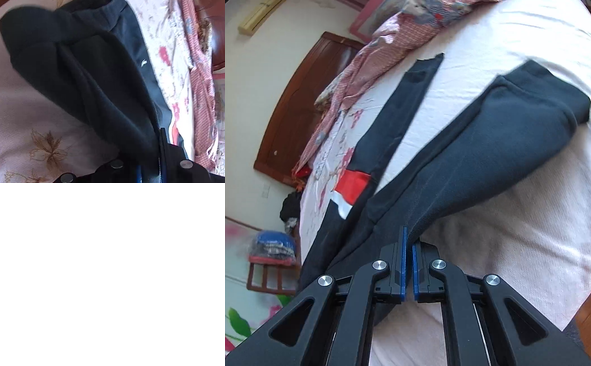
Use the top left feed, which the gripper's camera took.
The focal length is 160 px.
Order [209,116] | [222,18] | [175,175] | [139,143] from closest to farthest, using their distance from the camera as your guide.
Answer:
1. [175,175]
2. [139,143]
3. [209,116]
4. [222,18]

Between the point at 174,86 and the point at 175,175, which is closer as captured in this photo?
the point at 175,175

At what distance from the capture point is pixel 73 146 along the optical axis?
178 mm

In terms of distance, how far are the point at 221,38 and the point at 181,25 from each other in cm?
116.7

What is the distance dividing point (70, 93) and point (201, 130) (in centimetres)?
96.8

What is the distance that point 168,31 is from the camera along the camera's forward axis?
67.8cm

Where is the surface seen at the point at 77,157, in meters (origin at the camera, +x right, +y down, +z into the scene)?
(-0.045, 0.077, 0.179)

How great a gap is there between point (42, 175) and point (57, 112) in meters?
0.07

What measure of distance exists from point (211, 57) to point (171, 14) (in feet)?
4.92

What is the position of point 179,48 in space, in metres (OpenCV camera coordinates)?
(0.361, -0.238, 0.818)

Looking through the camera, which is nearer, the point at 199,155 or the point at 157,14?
the point at 157,14

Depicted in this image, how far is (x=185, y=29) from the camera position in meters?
0.97

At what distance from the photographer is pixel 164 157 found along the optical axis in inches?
3.17

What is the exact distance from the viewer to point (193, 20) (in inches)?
39.80

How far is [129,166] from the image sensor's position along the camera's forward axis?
0.08 metres

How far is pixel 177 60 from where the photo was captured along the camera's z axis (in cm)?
74.4

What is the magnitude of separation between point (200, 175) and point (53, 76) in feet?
0.41

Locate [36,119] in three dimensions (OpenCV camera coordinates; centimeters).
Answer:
(-8.3, 2.9, 16.0)

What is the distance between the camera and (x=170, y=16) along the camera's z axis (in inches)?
29.52

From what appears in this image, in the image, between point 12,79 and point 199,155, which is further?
point 199,155

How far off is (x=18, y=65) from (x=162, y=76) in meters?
0.46

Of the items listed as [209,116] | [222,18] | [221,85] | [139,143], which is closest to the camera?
[139,143]

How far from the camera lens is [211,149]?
2.708ft
